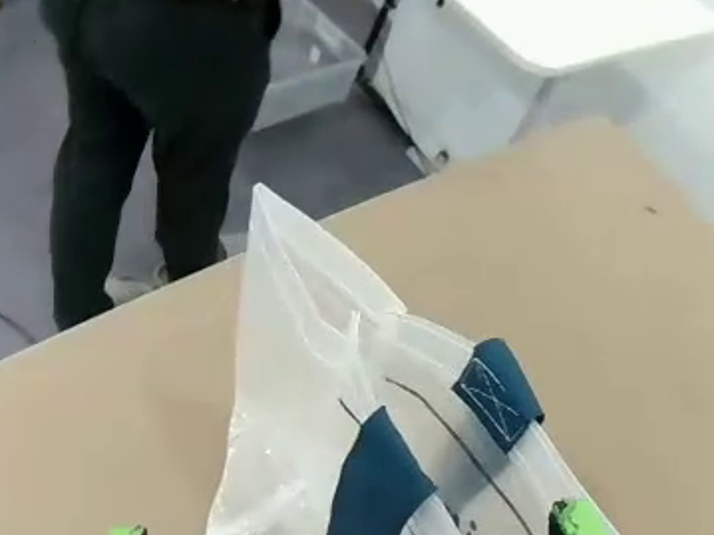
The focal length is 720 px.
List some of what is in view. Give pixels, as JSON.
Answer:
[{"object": "bag", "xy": [347, 426]}]

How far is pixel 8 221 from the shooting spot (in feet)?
5.395

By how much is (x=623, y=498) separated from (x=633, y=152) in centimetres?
44.2

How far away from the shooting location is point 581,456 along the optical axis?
548 millimetres

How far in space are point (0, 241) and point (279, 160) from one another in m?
0.770

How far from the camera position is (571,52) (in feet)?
2.915

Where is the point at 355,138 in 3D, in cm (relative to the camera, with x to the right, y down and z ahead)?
(-0.8, -38.0, 208.9)

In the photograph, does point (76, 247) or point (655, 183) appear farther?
point (76, 247)

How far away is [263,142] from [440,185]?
1.375 meters

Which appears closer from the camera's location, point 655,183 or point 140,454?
point 140,454

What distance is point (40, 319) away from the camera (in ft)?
4.966

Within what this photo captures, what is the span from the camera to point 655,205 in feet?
2.505

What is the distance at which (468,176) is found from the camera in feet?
2.318

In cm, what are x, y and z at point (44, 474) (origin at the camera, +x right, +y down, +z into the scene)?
(-21.4, 13.4, 44.2)

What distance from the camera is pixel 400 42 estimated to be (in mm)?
2105

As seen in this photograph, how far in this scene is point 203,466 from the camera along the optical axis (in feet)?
1.556

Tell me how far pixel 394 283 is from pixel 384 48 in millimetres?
1708

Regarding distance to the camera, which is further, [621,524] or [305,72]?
[305,72]
